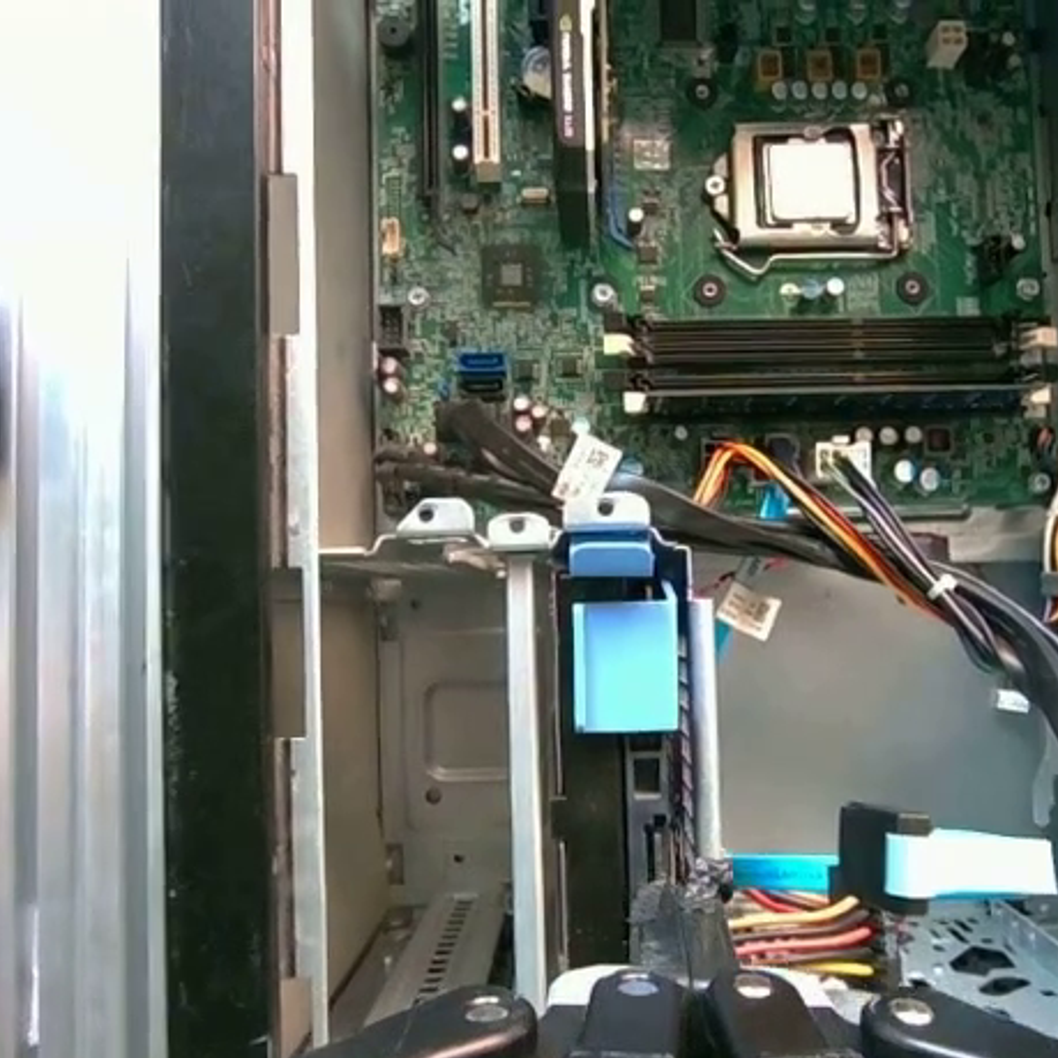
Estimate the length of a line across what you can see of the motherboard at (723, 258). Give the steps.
Actual span ≈ 24.4 cm
Edge pixels: (376, 258), (1043, 258)
Span in the image = 1043 − 376 = 667 px
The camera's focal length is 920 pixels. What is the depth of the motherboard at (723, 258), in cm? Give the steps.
Depth = focal length × actual span / span in the image = 920 × 24.4 / 667 = 33.7 cm
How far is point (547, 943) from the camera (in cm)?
18.5
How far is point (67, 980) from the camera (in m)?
0.328
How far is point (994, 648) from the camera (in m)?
0.267
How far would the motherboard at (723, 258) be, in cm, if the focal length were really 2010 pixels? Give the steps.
Depth = focal length × actual span / span in the image = 2010 × 24.4 / 667 = 73.5 cm
